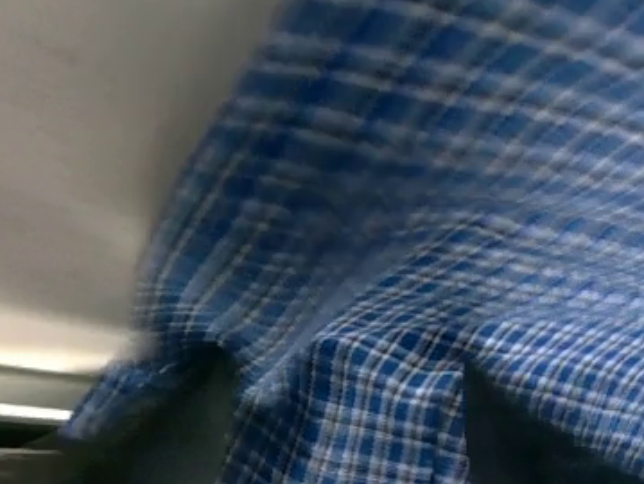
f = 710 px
Q1. Camera-to-point at <533, 325> range? Reply in plain English.
A1. The point at <533, 325> sits 12.2 cm from the camera.

Q2. Camera-to-point at <530, 92> range? Reply in plain English.
A2. The point at <530, 92> sits 7.0 cm from the camera.

Q3. Camera-to-point at <325, 94> range? Reply in plain English.
A3. The point at <325, 94> sits 6.9 cm from the camera.

Q4. Camera-to-point at <467, 52> range? Reply in plain English.
A4. The point at <467, 52> sits 6.5 cm from the camera.

